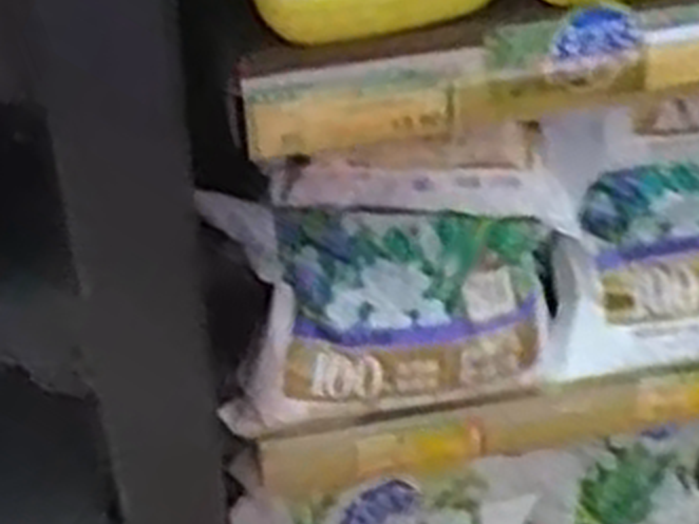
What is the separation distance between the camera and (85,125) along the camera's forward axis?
72.3cm

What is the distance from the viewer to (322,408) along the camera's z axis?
90.8 cm

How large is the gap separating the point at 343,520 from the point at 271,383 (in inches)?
6.49

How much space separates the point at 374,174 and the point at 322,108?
166mm

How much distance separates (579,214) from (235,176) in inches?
9.18

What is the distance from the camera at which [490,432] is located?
3.131ft

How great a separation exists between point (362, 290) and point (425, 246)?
0.051 metres

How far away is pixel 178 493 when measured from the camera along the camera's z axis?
37.37 inches

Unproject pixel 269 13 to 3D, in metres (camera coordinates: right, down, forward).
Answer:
(-0.042, -0.130, 0.711)

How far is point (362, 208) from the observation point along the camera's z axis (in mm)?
892

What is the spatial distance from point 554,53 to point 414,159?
0.169 meters

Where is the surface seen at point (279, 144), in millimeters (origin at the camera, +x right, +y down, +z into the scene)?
(-38, -63, 739)

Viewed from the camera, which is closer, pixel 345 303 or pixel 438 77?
pixel 438 77

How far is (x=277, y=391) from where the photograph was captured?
0.903 meters

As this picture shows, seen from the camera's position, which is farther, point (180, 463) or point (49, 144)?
point (180, 463)

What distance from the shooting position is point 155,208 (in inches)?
31.71

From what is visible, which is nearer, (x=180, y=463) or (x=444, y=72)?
(x=444, y=72)

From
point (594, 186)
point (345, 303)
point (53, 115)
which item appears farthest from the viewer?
point (594, 186)

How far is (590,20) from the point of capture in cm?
73.9

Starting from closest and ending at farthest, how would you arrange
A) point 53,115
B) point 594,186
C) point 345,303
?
point 53,115
point 345,303
point 594,186

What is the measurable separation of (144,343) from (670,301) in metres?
0.351

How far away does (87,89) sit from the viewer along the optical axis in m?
0.712

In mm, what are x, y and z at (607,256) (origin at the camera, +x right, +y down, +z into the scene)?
(171, -4, 918)
